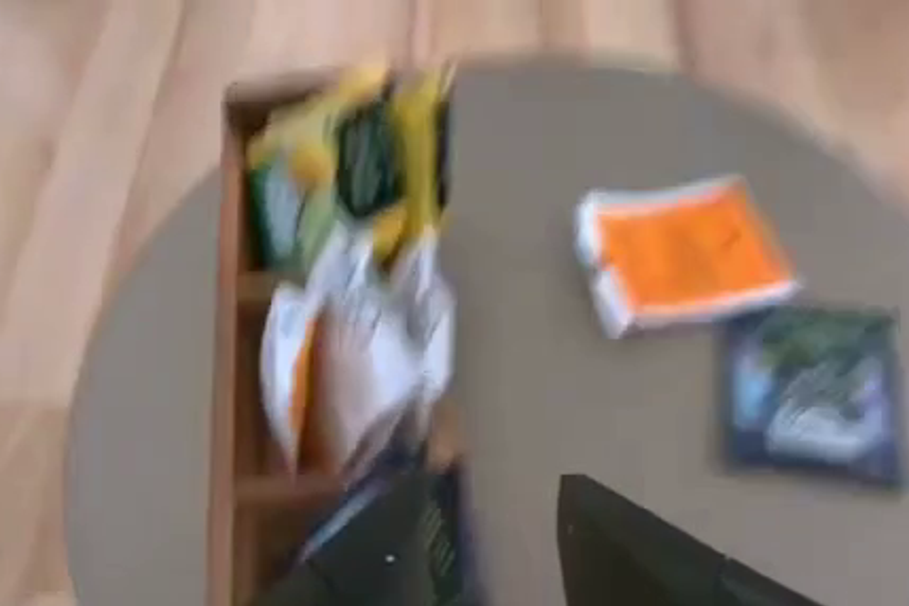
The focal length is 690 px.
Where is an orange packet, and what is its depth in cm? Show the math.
Pixel: (679, 251)
Edge pixels: (587, 266), (769, 235)
Size in pixels = √((769 − 587)² + (266 − 235)²) = 185 px
Physical size ≈ 8.0 cm
Depth = focal length × physical size / size in pixels = 690 × 8.0 / 185 = 29.8 cm
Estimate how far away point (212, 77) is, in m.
0.368
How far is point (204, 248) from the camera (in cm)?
31.6
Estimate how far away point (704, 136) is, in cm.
32.2
